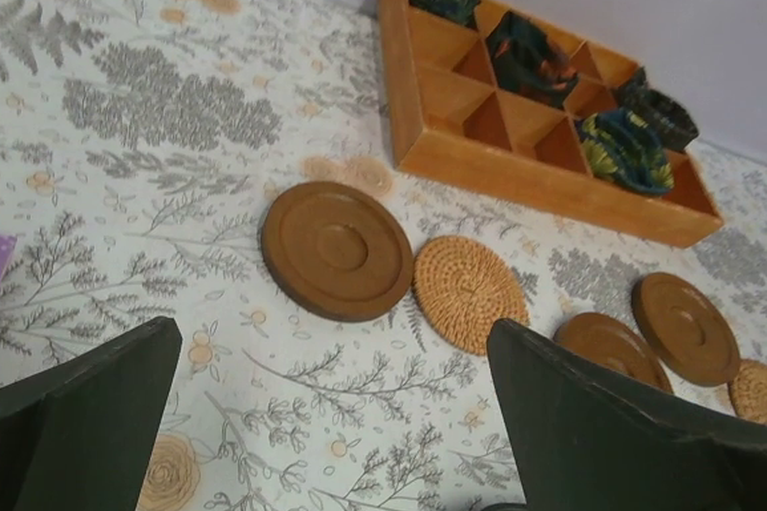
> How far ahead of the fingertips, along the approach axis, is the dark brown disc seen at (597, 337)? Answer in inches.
5.3 in.
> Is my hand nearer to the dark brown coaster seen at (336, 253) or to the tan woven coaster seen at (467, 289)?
The dark brown coaster.
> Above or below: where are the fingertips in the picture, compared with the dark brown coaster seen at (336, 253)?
Below.
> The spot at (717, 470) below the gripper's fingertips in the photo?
Yes.
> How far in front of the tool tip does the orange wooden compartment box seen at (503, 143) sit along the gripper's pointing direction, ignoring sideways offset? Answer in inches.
11.1 in.
